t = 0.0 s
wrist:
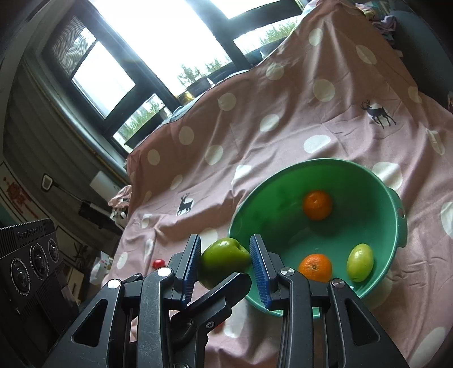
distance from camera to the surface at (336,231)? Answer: 8.2 inches
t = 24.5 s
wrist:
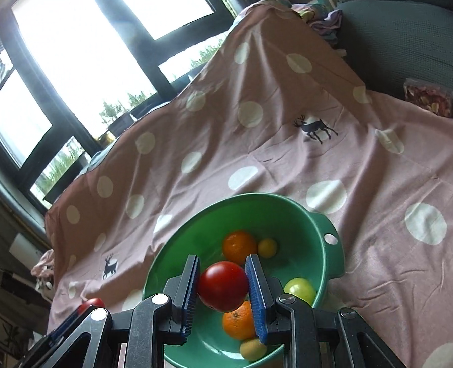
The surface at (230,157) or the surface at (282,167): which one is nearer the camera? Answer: The surface at (282,167)
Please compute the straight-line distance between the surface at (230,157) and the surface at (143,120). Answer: 12.8 inches
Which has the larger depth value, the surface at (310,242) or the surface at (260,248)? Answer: The surface at (260,248)
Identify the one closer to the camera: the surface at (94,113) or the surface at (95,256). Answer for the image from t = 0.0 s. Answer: The surface at (94,113)
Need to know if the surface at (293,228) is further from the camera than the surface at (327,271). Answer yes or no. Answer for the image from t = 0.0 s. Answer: Yes
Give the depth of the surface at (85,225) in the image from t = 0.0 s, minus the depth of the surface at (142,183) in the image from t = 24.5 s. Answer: 44.1 inches
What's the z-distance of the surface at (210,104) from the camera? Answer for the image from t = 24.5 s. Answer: 21.9 inches
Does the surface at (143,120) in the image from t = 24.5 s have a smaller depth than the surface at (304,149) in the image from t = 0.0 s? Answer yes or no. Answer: No
